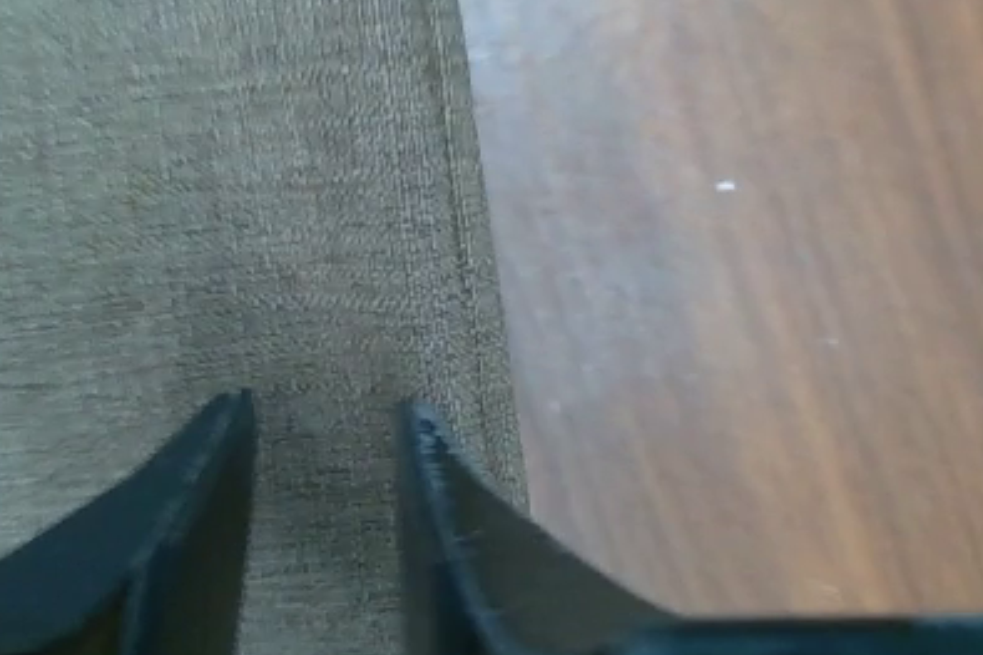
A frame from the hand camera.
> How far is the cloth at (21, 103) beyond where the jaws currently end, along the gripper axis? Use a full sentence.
The fingertips would draw even with the cloth at (21, 103) after a forward move of 4.3 cm.
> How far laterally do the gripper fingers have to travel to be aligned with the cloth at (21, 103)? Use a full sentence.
Seen from the wrist camera, the cloth at (21, 103) is offset from the fingertips by 4.9 cm to the left.
